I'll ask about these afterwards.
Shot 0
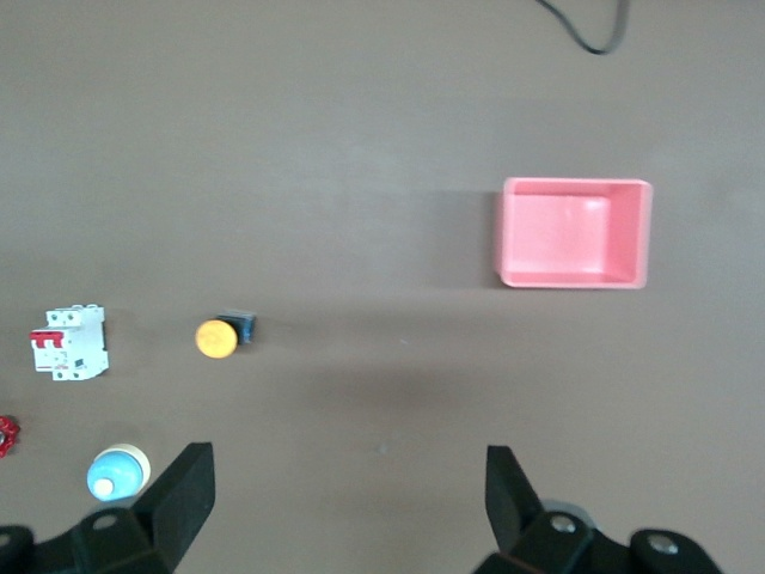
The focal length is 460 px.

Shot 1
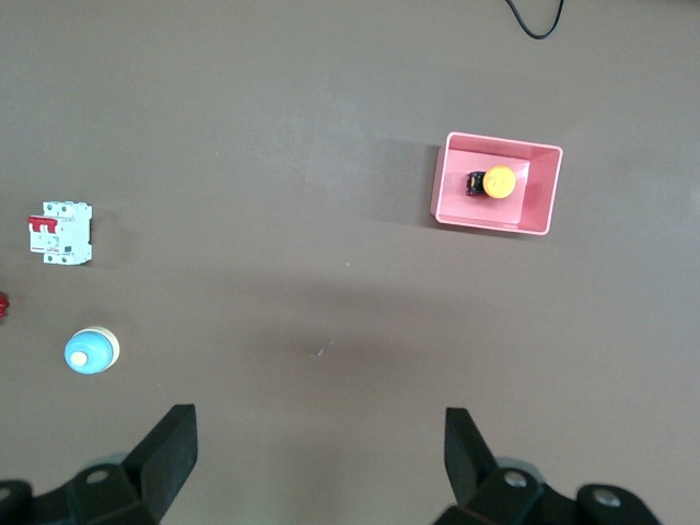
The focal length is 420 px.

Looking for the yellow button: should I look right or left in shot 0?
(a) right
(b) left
b
